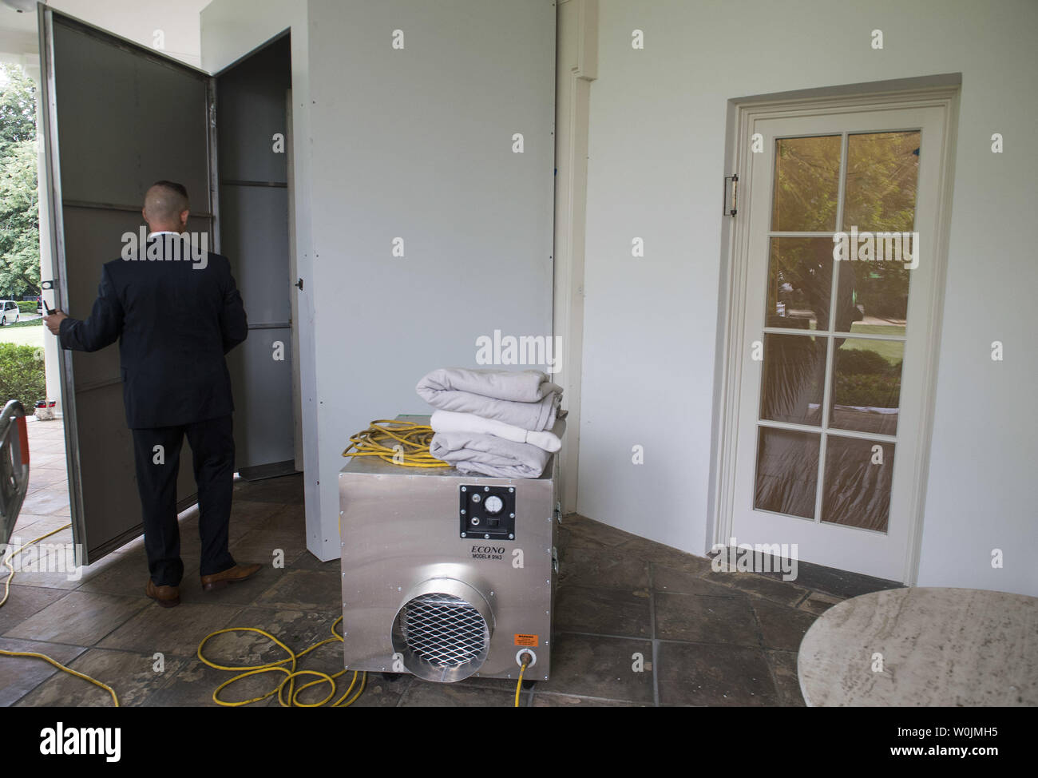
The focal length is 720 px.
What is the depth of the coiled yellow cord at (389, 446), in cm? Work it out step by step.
Endpoints: (344, 450), (448, 466)
Real size: about 35.7 cm
Size in the image = sqrt((448 - 344)^2 + (466 - 450)^2) = 105 px
Distance = focal length * real size / size in the image = 720 * 35.7 / 105 = 244.8 cm
